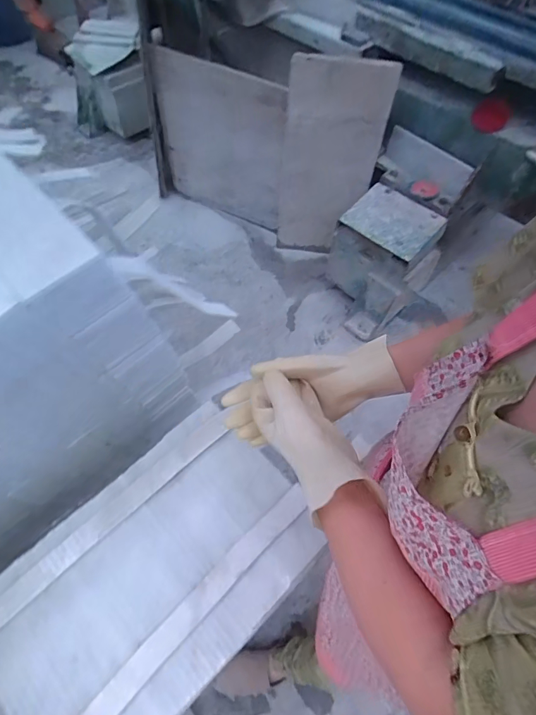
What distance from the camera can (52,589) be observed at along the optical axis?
595 mm

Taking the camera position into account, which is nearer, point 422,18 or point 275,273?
point 422,18

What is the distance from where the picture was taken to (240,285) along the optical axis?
1.654 metres

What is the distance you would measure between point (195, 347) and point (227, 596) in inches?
20.13

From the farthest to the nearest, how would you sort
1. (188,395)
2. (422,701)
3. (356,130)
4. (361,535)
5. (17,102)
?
(17,102) → (356,130) → (188,395) → (361,535) → (422,701)

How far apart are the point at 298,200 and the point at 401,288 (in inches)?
20.13

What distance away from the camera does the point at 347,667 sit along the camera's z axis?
596mm

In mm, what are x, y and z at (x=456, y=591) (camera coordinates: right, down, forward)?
(110, 136, 241)

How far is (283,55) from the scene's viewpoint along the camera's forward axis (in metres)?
1.193

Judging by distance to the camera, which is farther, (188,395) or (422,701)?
(188,395)

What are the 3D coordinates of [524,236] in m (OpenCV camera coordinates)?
(0.215, -0.101, 0.347)

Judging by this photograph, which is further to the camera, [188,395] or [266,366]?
[188,395]

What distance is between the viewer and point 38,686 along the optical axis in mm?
543

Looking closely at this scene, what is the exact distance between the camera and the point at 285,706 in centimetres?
97.7

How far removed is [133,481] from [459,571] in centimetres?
54.8

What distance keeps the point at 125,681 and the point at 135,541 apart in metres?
0.167

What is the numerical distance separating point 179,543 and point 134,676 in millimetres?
166

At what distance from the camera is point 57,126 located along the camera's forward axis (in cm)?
200.7

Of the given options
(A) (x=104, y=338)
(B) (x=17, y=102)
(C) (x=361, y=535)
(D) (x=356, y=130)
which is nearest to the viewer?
(C) (x=361, y=535)

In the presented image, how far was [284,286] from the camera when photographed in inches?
64.93

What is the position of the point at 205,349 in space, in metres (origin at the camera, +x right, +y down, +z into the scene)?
(-0.144, -0.018, 0.957)

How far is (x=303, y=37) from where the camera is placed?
1.209 meters

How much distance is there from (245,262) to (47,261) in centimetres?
126.4
